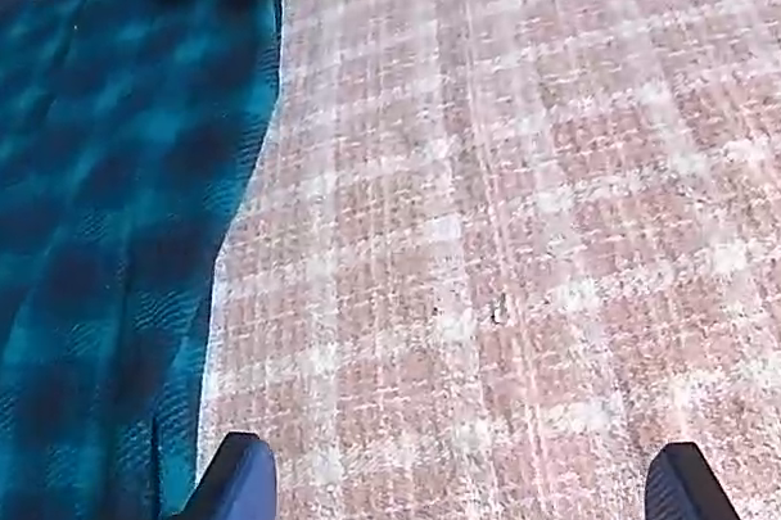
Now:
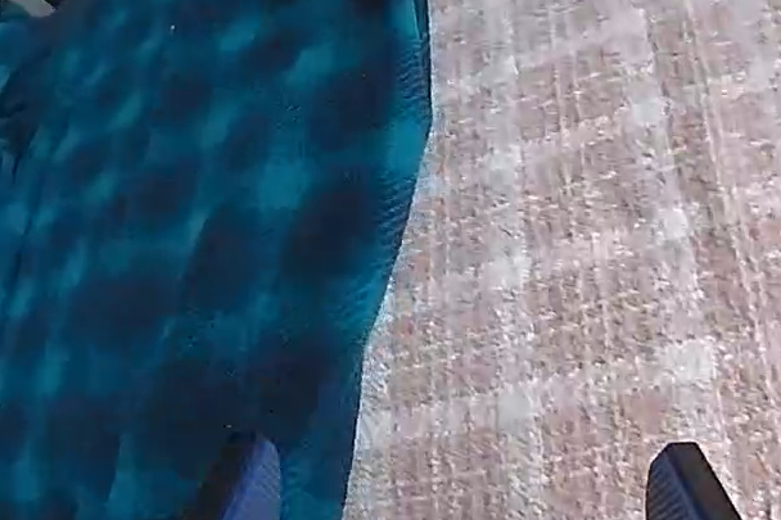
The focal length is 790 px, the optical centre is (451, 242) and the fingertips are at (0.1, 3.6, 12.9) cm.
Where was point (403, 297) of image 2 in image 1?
[246, 206]
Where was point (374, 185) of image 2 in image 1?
[236, 127]
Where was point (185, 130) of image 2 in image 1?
[81, 101]
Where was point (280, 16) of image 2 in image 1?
[167, 20]
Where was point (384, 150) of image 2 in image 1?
[246, 102]
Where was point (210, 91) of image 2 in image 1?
[105, 72]
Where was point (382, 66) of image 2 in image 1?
[247, 50]
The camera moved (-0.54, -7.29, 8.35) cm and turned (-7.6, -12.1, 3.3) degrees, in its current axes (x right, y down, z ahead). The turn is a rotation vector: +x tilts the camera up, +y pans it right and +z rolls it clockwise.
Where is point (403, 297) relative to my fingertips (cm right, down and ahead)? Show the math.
Same point in image 1: (246, 206)
Lens distortion: small
Without the rotation = (246, 206) rotated by (7.6, 12.1, -3.3) degrees = (411, 109)
Parallax in y = 109 - 297 = -188 px
Pixels from centre = 109 - 242 = -133 px
Depth = (focal length × move down - pixels from centre × move ahead) / parallax = (790 × (-7.29) - (-133) × 8.35) / (-188) = (-5759.1 - (-1110.55)) / (-188) = -4648.55 / (-188) = 24.7 cm
Right of the camera = (x - centre x) × depth / focal length = (403 - 451) × 24.7 / 790 = -1.5 cm
Down from the camera = (y - centre y) × depth / focal length = (297 - 242) × 24.7 / 790 = 1.7 cm
Offset = (right, down, depth) - fingertips = (-1.5, 1.7, 24.7) - (0.1, 3.6, 12.9) = (-1.6, -1.9, 11.8) cm
Between the fingers? no
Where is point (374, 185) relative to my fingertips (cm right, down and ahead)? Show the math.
Same point in image 1: (236, 127)
Lens distortion: small
Without the rotation = (236, 127) rotated by (7.6, 12.1, -3.3) degrees = (395, 31)
Parallax in y = 31 - 185 = -154 px
Pixels from centre = 31 - 242 = -211 px
Depth = (focal length × move down - pixels from centre × move ahead) / parallax = (790 × (-7.29) - (-211) × 8.35) / (-154) = (-5759.1 - (-1761.85)) / (-154) = -3997.25 / (-154) = 26.0 cm
Right of the camera = (x - centre x) × depth / focal length = (374 - 451) × 26.0 / 790 = -2.5 cm
Down from the camera = (y - centre y) × depth / focal length = (185 - 242) × 26.0 / 790 = -1.9 cm
Offset = (right, down, depth) - fingertips = (-2.5, -1.9, 26.0) - (0.1, 3.6, 12.9) = (-2.6, -5.5, 13.1) cm
Between the fingers? no
